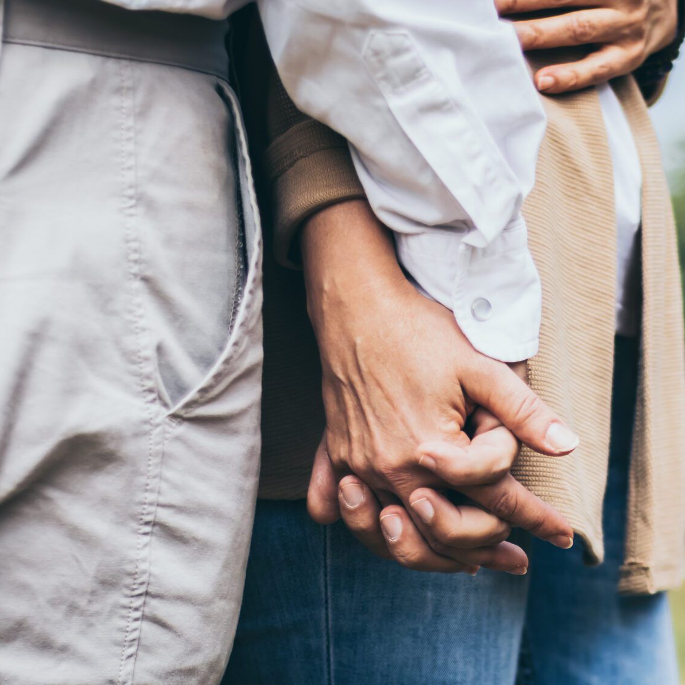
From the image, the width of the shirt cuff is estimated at 0.058 m.
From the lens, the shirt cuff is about 0.790 m away.
